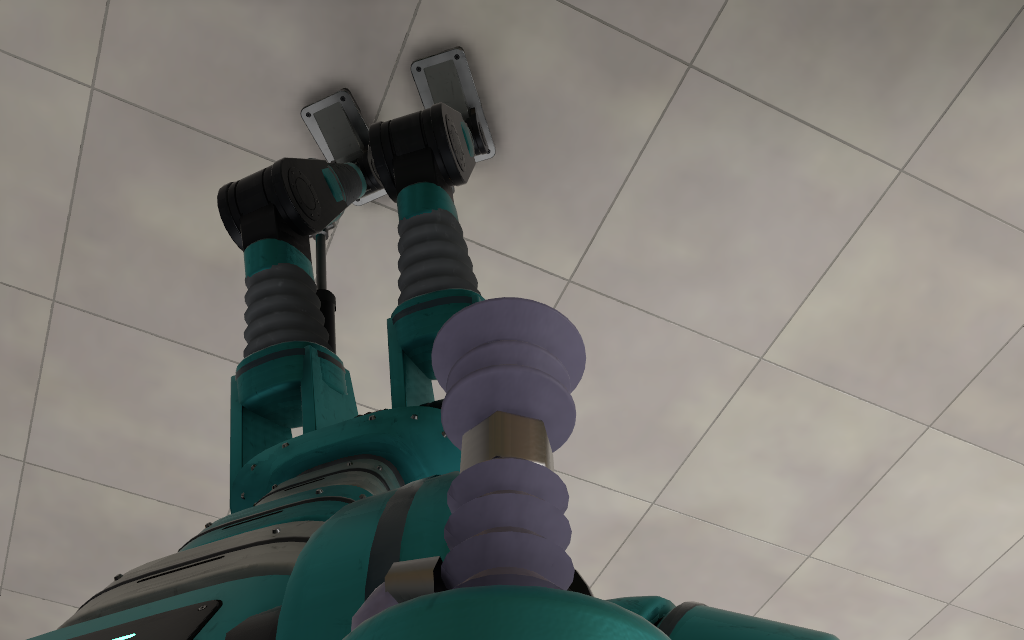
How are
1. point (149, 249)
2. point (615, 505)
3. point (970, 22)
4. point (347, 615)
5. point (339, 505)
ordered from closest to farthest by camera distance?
point (347, 615) → point (339, 505) → point (970, 22) → point (149, 249) → point (615, 505)

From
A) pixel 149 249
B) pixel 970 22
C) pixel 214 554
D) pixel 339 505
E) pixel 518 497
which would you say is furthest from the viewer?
pixel 149 249

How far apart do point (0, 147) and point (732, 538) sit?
174.2 cm

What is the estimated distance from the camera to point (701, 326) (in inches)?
61.62

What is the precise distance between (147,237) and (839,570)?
177.8 centimetres

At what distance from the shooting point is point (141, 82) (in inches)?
50.86

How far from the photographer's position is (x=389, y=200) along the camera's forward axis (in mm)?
1410

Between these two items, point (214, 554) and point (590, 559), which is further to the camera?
point (590, 559)

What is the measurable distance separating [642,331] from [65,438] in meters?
1.265

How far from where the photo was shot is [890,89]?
4.350 feet

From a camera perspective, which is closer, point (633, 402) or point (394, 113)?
point (394, 113)

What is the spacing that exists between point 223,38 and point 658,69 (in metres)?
0.721

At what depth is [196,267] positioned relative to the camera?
1471 mm

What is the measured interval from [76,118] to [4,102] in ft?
0.380

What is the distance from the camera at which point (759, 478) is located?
178.2cm

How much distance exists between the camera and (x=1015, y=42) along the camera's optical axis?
1.290 metres

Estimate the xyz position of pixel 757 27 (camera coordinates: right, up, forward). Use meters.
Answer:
(0.404, 0.482, 1.269)

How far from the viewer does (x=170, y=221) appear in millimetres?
1422

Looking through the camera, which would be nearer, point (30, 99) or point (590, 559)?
point (30, 99)

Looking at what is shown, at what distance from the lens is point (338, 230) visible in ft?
4.719

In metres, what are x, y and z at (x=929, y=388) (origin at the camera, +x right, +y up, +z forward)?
(0.900, -0.148, 1.659)

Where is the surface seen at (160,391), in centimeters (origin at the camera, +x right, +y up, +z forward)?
(-73.9, -15.0, 161.8)

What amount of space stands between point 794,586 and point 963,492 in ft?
1.531
